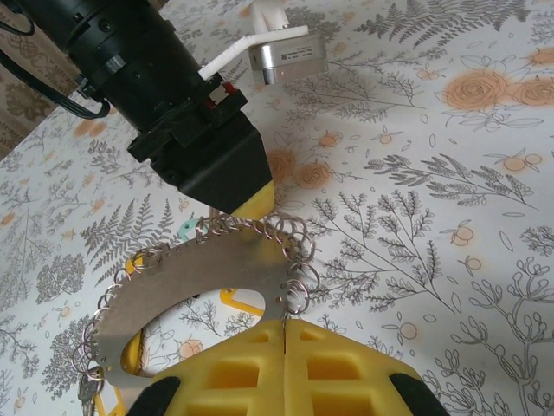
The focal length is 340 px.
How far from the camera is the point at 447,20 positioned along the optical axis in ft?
1.054

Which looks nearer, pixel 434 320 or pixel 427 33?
pixel 434 320

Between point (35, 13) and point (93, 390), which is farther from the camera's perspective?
point (93, 390)

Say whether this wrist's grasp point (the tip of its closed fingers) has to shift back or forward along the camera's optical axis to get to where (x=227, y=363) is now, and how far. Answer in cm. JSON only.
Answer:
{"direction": "back", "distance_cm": 2.2}

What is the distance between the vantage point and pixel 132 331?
252 millimetres

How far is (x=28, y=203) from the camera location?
1.449 feet

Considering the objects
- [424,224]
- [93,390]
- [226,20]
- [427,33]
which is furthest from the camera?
[226,20]

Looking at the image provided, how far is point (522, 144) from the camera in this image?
224 mm

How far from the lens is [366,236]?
9.12 inches

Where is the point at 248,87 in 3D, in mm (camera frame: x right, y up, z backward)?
(-35, 137, -388)

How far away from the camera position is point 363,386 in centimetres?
6.0

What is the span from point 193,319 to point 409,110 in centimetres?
23.8

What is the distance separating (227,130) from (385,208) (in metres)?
0.121

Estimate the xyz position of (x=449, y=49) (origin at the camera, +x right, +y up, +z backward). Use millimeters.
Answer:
(152, 140, -298)

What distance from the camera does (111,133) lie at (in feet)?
1.505

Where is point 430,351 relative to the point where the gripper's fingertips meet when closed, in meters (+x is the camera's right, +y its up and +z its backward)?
(0.080, -0.042, -0.087)

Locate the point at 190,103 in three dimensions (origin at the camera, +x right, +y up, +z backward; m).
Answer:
(-0.047, 0.056, -0.180)

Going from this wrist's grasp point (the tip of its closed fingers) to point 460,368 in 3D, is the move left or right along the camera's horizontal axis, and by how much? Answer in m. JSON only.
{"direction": "right", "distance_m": 0.092}

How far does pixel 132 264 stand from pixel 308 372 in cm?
25.9

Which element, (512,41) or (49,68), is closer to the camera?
(512,41)

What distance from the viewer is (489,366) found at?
16.8 centimetres

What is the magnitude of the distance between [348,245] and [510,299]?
0.096 meters

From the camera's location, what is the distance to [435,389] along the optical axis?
0.561ft

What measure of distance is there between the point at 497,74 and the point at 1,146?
0.763 metres

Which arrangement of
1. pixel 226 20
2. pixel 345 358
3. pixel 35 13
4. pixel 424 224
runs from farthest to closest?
pixel 226 20
pixel 424 224
pixel 35 13
pixel 345 358

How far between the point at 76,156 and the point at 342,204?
393mm

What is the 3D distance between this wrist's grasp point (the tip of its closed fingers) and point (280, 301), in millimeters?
135
